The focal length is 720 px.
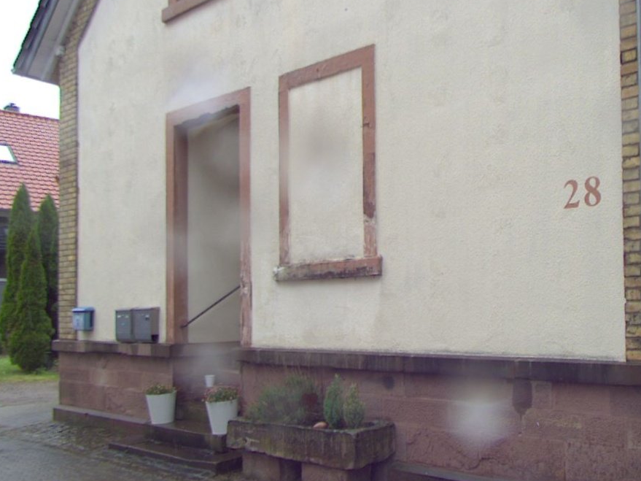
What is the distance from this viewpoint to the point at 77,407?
413 inches

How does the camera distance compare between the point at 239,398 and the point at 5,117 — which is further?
the point at 5,117

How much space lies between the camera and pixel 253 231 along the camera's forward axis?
792cm

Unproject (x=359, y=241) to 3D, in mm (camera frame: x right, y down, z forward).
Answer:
(371, 11, 6771)

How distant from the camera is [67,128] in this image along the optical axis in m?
11.1

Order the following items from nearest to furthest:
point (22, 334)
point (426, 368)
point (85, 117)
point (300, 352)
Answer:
point (426, 368), point (300, 352), point (85, 117), point (22, 334)

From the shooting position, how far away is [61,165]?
11118 millimetres

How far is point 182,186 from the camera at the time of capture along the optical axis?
9.12 metres

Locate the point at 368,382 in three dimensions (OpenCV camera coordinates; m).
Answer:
(0.44, 1.25, 6.53)

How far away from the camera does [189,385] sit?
29.5ft

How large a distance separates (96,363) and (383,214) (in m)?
5.48

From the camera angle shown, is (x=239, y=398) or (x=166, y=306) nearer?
(x=239, y=398)

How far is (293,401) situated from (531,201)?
2.80m

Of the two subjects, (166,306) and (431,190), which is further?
(166,306)

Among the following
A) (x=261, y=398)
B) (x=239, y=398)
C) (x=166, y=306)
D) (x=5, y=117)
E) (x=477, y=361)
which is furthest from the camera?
(x=5, y=117)

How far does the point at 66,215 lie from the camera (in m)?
11.0

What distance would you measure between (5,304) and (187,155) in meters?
10.9

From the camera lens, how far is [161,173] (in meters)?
9.28

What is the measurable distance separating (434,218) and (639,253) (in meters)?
1.86

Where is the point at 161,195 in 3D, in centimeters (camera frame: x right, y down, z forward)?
(-194, -53, 928)

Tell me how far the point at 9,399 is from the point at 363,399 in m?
9.73

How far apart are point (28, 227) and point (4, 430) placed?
29.5 ft

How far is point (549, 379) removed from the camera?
17.1ft
